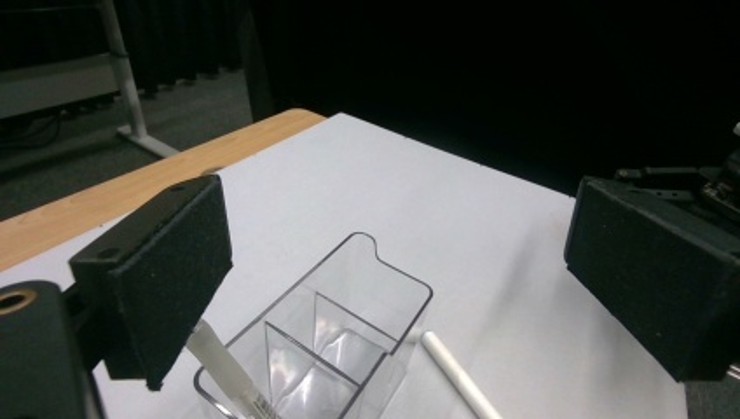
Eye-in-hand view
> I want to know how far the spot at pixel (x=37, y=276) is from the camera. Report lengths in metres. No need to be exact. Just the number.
0.31
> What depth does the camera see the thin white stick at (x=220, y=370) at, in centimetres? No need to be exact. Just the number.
16
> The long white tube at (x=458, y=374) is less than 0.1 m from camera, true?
no
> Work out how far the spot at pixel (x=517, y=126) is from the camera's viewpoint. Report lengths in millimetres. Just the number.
767
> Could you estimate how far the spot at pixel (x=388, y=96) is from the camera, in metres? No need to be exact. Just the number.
1.02
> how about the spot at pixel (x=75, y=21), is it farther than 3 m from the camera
no
